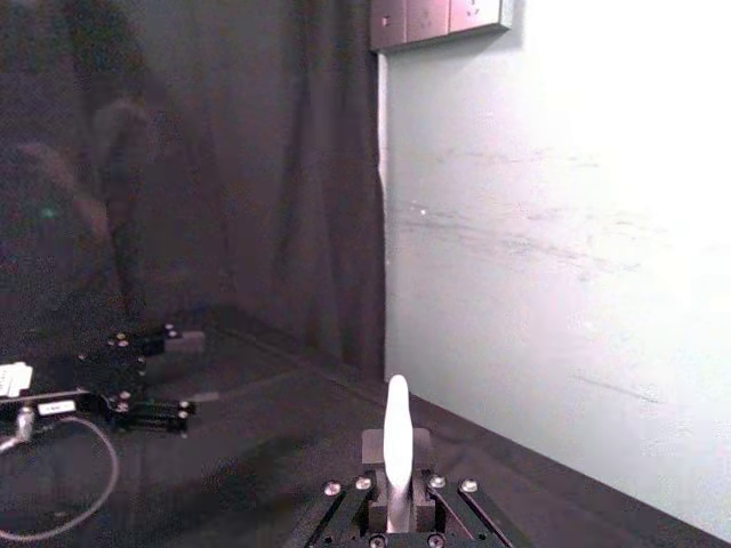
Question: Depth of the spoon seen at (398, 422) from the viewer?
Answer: The depth of the spoon seen at (398, 422) is 0.144m.

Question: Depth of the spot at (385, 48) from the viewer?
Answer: The depth of the spot at (385, 48) is 0.819m.

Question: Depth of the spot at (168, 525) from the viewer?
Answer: The depth of the spot at (168, 525) is 0.357m.

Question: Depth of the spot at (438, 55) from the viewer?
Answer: The depth of the spot at (438, 55) is 0.783m.

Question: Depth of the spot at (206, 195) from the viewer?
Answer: The depth of the spot at (206, 195) is 0.805m.

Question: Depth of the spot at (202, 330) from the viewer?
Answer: The depth of the spot at (202, 330) is 0.758m.

